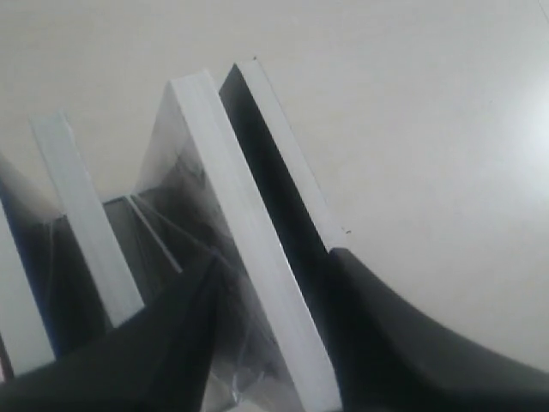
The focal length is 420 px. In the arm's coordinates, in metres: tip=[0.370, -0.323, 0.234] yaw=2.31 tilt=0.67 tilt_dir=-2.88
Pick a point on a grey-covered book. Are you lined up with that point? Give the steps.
Grey-covered book: pixel (248, 257)
Going straight down, the gripper lands at: (229, 295)
Gap right in the image ≈ 0.004 m
Gap up in the image ≈ 0.014 m
Image right, in the arm's axes = (cos(yaw), sin(yaw)) = (cos(2.31), sin(2.31)) = (-0.674, 0.739)
Image up, in the arm's axes = (-sin(yaw), cos(yaw)) = (-0.739, -0.674)
Move = gap right × image right + gap up × image up = 0.004 × (-0.674, 0.739) + 0.014 × (-0.739, -0.674) = (-0.013, -0.006) m
Target = tip + move = (0.370, -0.323) + (-0.013, -0.006) = (0.357, -0.329) m
Length of the move = √((-0.013)² + (-0.006)²) = 0.014 m
Lined up (within 0.02 m)? 0.014 < 0.02, so yes
